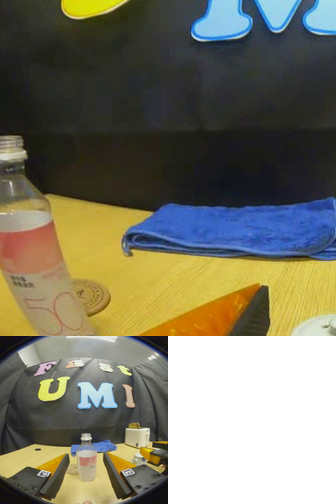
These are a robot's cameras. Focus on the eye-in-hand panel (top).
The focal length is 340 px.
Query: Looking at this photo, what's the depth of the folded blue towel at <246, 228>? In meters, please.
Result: 0.484 m
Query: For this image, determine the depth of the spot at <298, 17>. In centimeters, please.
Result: 47.5 cm
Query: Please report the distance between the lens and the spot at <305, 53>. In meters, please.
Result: 0.480 m
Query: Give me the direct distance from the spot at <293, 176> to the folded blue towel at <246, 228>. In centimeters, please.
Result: 14.7 cm
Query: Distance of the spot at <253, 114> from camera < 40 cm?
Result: no
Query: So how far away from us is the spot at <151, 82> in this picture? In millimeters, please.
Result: 625 mm
